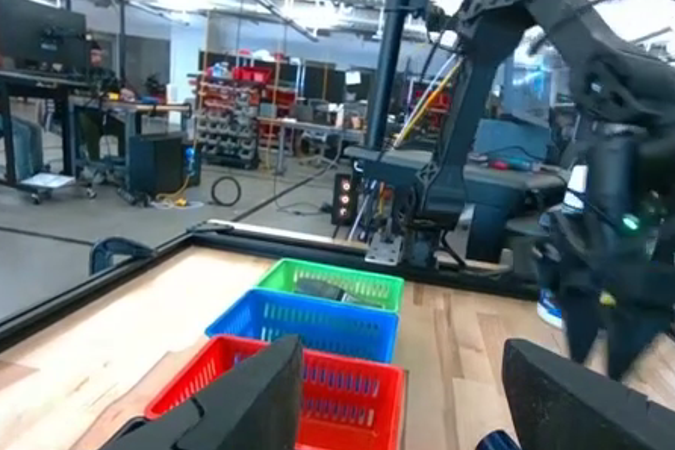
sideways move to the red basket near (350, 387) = left by 2 cm
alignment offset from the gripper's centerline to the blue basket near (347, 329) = left by 2 cm, then down by 14 cm
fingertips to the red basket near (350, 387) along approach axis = 22 cm
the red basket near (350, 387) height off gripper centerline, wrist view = down by 15 cm
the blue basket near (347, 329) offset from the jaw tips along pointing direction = 28 cm
